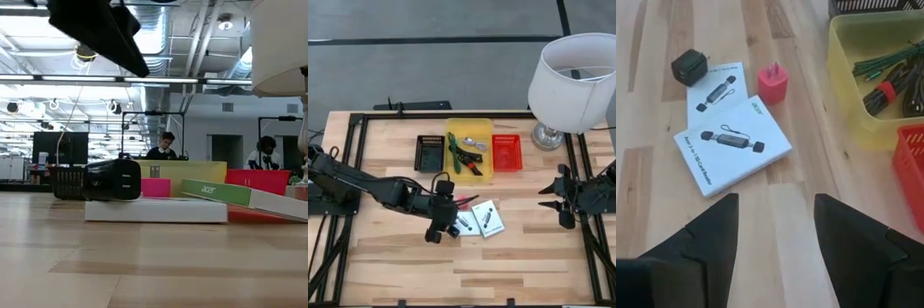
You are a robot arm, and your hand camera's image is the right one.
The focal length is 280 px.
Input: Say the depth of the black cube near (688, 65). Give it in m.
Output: It's about 0.366 m away.
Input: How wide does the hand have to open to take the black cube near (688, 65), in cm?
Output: About 5.0 cm, judging by the image.
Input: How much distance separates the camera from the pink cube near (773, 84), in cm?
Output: It's roughly 35.9 cm from the lens.
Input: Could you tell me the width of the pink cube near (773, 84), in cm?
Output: I'd estimate 4.0 cm.
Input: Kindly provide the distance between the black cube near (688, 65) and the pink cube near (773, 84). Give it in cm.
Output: The distance is about 11.4 cm.
